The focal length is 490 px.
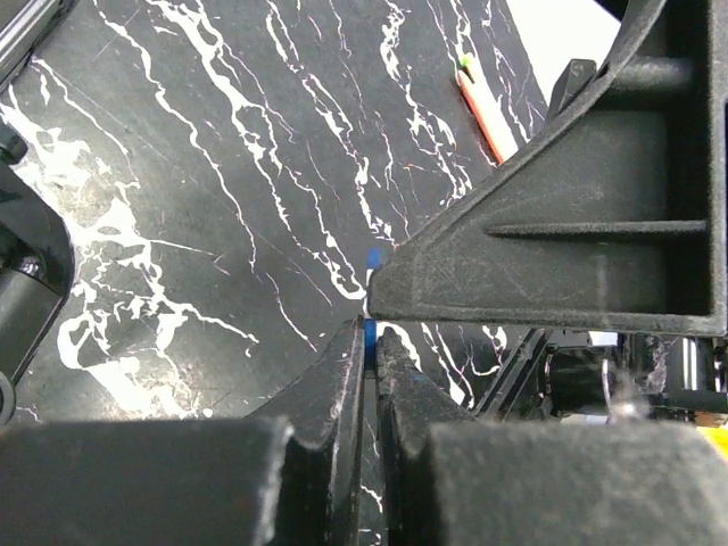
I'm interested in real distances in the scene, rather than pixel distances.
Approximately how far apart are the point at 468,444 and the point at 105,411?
0.696 ft

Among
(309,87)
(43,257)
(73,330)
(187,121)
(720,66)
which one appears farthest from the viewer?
(309,87)

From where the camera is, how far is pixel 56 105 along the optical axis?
0.692 ft

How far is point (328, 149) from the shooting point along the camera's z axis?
31.5cm

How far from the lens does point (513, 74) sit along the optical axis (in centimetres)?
51.2

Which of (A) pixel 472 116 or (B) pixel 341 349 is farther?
(A) pixel 472 116

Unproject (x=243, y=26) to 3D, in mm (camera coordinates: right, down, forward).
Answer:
(-69, -141, 284)

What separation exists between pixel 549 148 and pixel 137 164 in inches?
7.44

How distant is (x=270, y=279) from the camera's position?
0.889 feet

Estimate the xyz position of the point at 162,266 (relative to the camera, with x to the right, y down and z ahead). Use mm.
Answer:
(-94, -3, 231)

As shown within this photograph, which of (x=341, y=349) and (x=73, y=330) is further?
(x=73, y=330)

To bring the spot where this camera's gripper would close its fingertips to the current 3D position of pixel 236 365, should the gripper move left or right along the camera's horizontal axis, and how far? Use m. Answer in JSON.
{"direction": "left", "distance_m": 0.066}

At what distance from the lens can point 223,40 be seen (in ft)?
0.897

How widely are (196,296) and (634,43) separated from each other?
0.668 ft

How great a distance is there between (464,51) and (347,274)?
268 mm

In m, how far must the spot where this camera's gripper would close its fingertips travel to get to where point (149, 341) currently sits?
0.122

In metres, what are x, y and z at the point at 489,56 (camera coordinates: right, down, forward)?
(0.124, -0.213, 0.481)

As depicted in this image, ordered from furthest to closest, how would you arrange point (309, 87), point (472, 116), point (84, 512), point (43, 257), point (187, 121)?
point (472, 116) → point (309, 87) → point (187, 121) → point (43, 257) → point (84, 512)

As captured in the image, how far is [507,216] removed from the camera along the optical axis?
11.8cm

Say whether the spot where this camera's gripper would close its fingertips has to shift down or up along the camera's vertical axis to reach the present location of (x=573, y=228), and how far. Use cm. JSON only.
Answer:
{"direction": "up", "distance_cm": 2.9}

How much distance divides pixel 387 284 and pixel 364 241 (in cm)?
20.8

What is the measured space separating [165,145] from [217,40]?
2.87 inches

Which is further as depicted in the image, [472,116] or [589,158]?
[472,116]

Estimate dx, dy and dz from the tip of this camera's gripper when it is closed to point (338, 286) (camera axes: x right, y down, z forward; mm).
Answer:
(-17, -11, 154)

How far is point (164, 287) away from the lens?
0.231m

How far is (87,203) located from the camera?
0.699ft

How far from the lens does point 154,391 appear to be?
0.220 m
